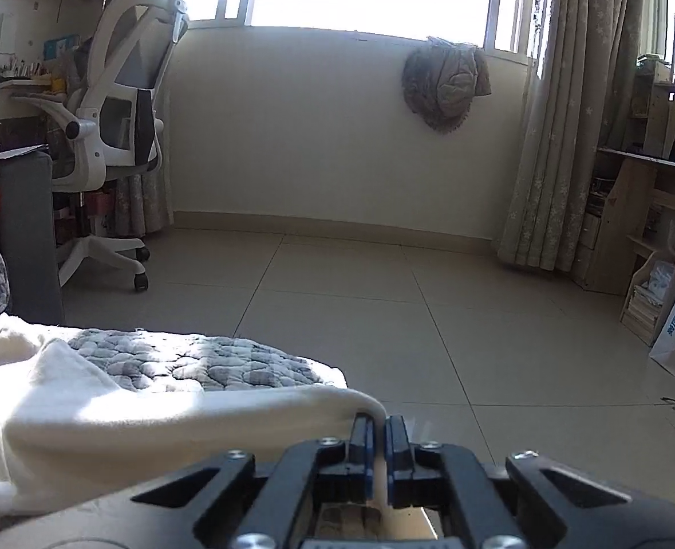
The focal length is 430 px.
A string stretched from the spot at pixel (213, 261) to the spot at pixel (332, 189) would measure 0.73 metres.
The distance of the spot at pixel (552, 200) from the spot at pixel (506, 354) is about 1.02 metres.
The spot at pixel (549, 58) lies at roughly 1.63 metres from the camera.
